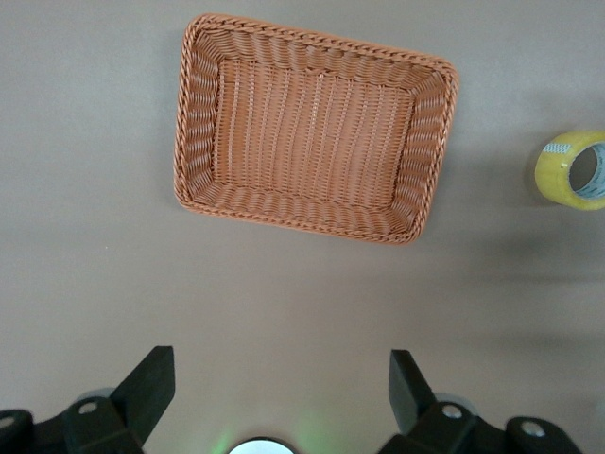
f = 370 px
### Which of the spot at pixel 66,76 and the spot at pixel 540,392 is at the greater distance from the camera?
The spot at pixel 540,392, it's more distant.

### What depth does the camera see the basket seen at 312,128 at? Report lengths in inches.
That's 20.7 in.

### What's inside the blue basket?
The basket is orange-brown, not blue, and it's empty.

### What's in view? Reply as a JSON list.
["woven basket", "roll of tape", "black gripper fingers", "round white object at the bottom edge"]

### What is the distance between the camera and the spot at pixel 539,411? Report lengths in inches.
The spot at pixel 539,411 sits about 26.2 in away.

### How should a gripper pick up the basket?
Pinch one side of its rim.

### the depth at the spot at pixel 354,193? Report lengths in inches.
That's 21.7 in.

